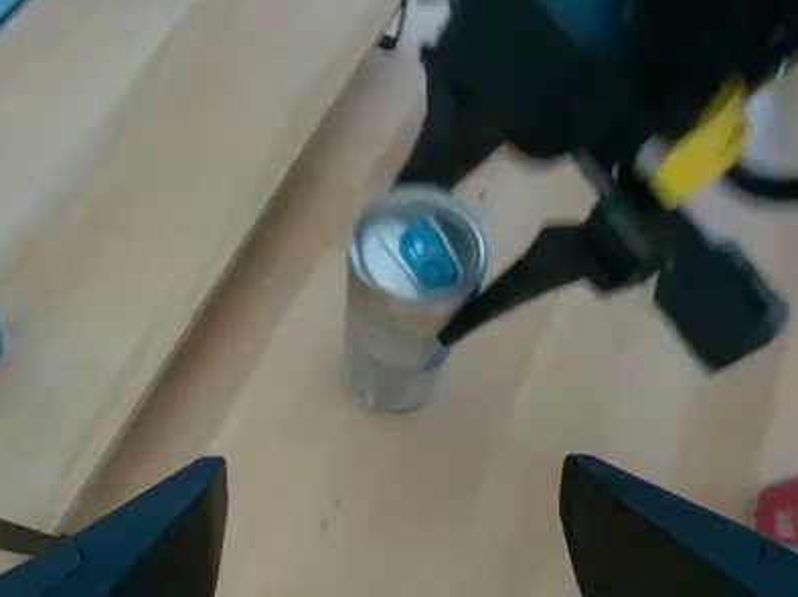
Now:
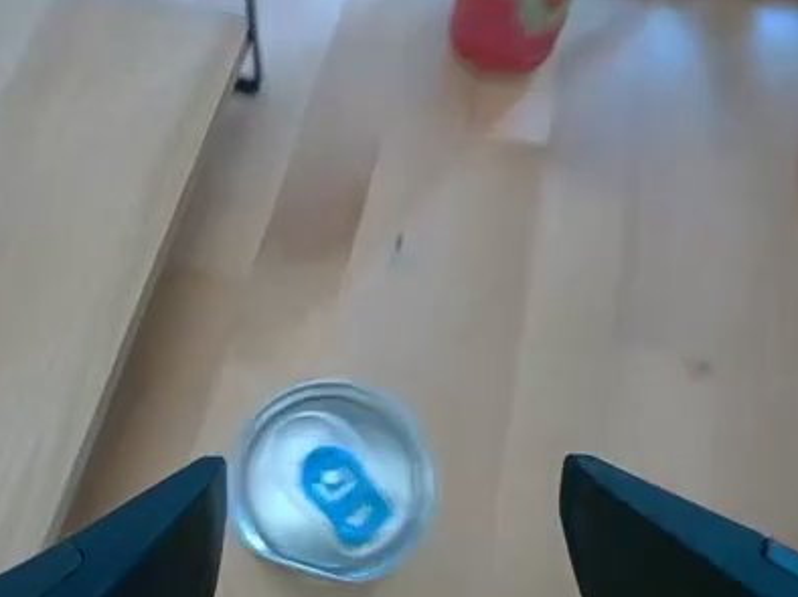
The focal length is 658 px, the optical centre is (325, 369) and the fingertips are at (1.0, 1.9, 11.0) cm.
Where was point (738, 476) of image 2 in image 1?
[698, 443]
